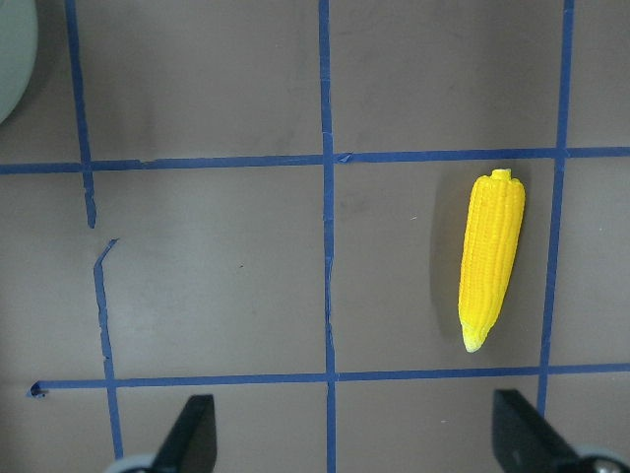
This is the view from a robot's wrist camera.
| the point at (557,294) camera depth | 0.495 m. |
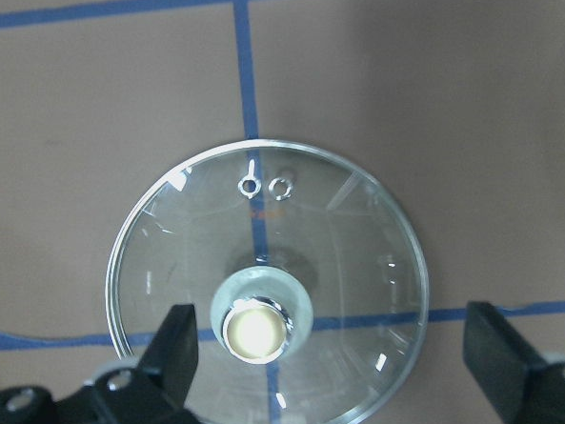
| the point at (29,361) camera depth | 0.356 m. |
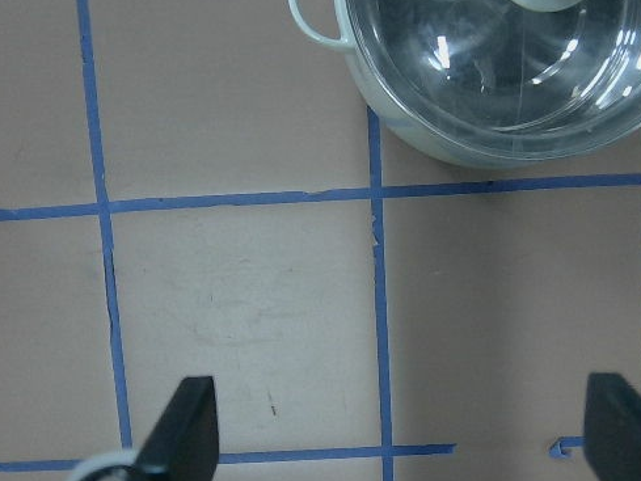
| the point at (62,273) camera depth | 0.559 m. |
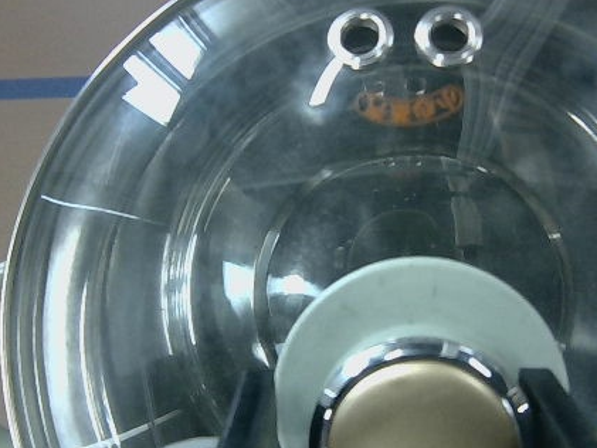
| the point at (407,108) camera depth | 0.189 m. |
